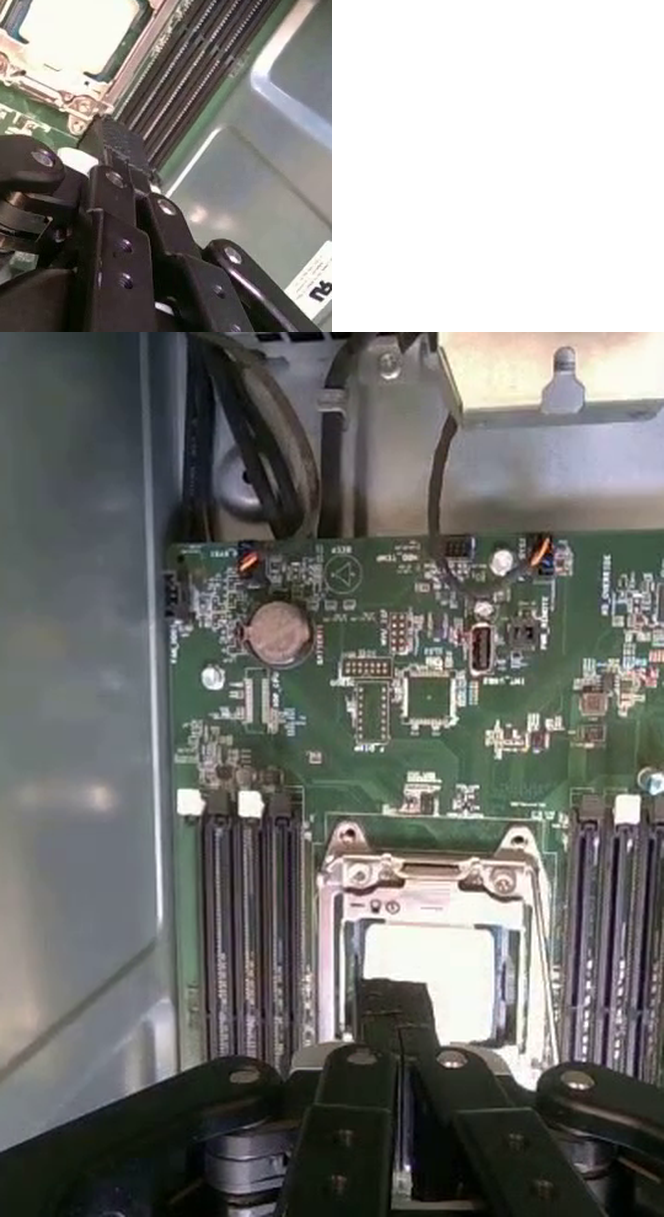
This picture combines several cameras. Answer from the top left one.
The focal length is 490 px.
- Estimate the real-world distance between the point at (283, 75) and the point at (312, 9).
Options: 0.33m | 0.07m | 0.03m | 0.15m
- 0.03m
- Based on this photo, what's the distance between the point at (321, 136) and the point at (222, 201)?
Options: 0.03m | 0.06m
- 0.06m
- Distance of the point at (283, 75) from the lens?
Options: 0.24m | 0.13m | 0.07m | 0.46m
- 0.24m
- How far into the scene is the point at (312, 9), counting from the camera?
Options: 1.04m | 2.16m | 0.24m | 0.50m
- 0.24m
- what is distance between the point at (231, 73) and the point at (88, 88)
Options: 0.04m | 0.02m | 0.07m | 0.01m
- 0.07m
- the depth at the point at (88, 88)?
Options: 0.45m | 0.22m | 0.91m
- 0.22m
